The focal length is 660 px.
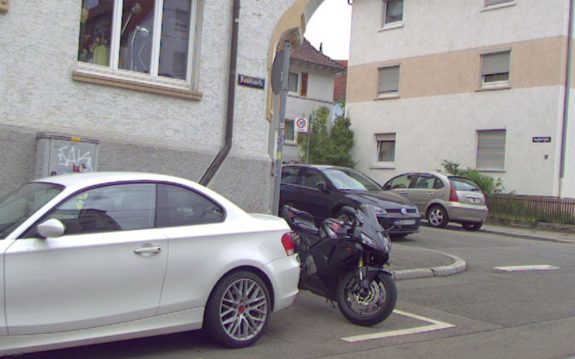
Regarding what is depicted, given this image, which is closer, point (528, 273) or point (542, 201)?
point (528, 273)

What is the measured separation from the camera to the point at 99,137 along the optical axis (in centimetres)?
884

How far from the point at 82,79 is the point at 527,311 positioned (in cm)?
597

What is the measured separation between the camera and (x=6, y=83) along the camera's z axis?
8014mm

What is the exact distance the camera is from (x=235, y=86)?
34.5ft

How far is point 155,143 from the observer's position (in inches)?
373

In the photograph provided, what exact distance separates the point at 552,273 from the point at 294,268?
5.94 metres

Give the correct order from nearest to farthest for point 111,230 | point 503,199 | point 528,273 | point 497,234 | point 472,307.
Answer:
point 111,230 → point 472,307 → point 528,273 → point 497,234 → point 503,199

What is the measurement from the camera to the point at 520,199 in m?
21.5

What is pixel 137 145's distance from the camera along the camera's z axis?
30.4ft

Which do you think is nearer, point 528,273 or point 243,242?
point 243,242

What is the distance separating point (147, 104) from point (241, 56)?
74.9 inches

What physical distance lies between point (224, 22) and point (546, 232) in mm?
11866

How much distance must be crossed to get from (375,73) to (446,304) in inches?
922

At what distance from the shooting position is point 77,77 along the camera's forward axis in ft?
28.4

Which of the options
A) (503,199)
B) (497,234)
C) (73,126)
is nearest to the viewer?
(73,126)

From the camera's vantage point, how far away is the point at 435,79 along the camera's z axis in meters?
28.0

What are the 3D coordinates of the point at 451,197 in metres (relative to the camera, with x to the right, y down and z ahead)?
(4.24, 0.45, 19.14)

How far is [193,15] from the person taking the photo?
10.1 metres

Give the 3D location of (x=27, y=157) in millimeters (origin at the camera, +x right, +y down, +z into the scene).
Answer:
(-3358, -269, 8134)

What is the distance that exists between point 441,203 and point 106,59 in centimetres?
1213

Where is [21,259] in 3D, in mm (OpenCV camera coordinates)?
(-1837, 539, 4351)

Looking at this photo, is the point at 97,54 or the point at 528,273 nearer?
the point at 97,54
